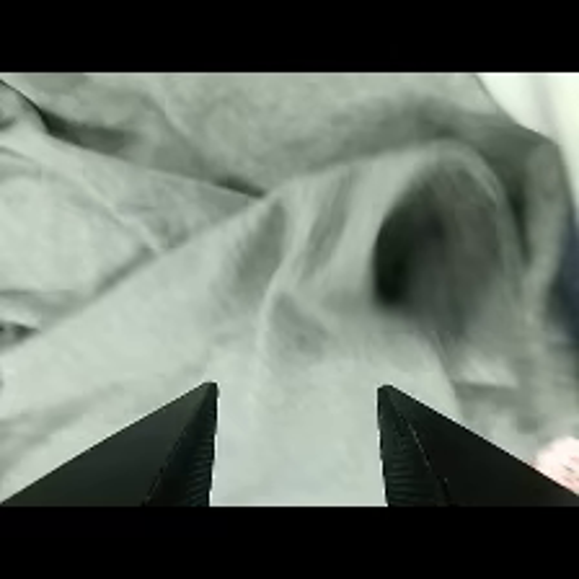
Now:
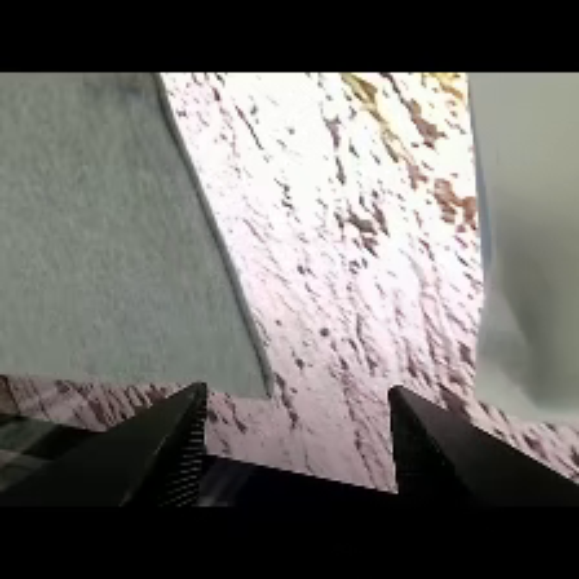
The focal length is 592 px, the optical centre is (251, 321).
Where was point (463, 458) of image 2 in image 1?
on the gripper
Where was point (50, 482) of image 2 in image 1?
on the gripper
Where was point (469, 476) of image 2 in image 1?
on the gripper
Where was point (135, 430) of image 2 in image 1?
on the gripper
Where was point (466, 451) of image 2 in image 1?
on the gripper
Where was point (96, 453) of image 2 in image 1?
on the gripper
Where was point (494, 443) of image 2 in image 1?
on the gripper
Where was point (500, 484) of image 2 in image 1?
on the gripper
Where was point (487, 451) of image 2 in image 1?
on the gripper
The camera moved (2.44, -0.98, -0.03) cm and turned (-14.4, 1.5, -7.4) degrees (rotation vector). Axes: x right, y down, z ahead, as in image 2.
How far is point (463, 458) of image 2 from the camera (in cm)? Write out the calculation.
In image 1: it moves with the camera, so can't triangulate
Depth by eye ≈ 12.7 cm
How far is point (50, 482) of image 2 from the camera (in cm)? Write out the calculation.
In image 1: it moves with the camera, so can't triangulate
Depth by eye ≈ 11.0 cm
